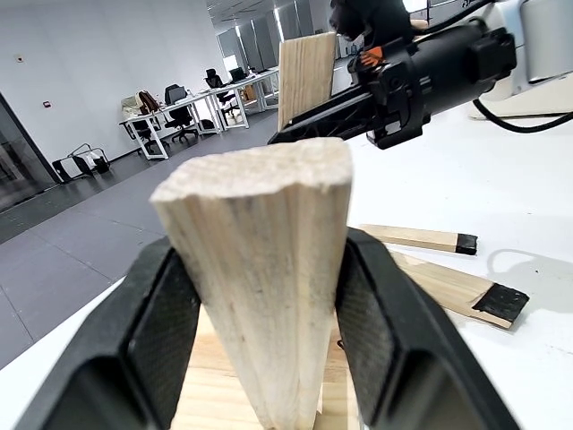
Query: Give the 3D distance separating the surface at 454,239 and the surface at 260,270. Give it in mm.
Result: Estimated: 313 mm.
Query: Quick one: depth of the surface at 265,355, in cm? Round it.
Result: About 9 cm.
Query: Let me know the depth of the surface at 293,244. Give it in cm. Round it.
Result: Its depth is about 7 cm.
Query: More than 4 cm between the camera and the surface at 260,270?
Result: Yes.
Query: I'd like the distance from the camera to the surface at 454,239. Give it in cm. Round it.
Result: It's 31 cm away.
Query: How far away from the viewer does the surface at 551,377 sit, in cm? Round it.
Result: 18 cm or so.
